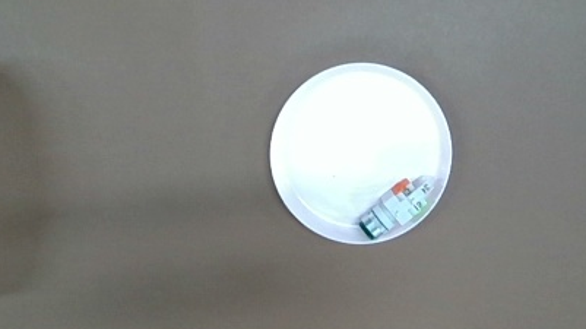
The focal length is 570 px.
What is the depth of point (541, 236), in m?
0.60
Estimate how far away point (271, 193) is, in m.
0.60
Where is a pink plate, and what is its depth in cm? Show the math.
Position in the image: (361, 154)
Edge pixels: (269, 154), (452, 154)
Apparent size = 452 − 269 = 183 px
Real size ≈ 18.8 cm
Depth = focal length × real size ÷ apparent size = 570 × 18.8 ÷ 183 = 58.6 cm
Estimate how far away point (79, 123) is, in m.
0.60
